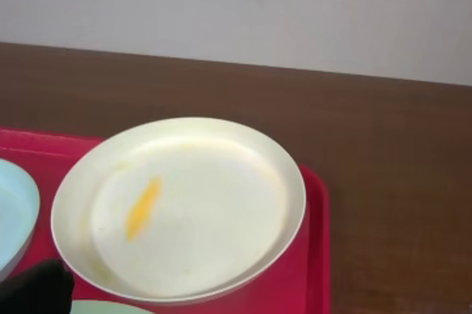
Find the distance between the white-cream plate at (185, 207) and the camera. I need it in mm.
336 millimetres
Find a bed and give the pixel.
can't see any bed
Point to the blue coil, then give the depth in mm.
not visible
